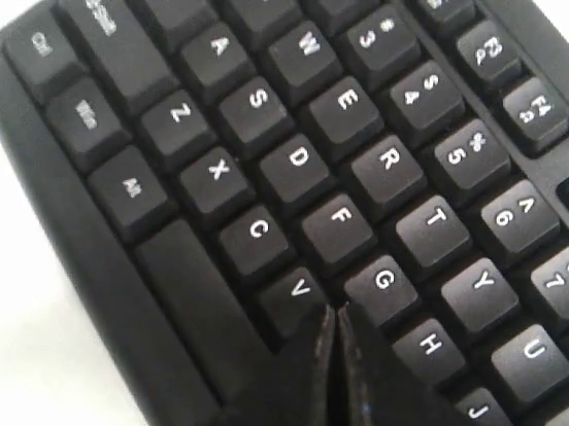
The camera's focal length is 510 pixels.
**Gripper-to-keyboard seen at <237, 165> alignment offset, please. In metres, please. Number only. Use signs: + is right and down.**
-0.025, -0.042

**What is the forward (approach-axis) distance from the jaw tips to the keyboard seen at <237, 165> (metres)? Number only.**
0.030

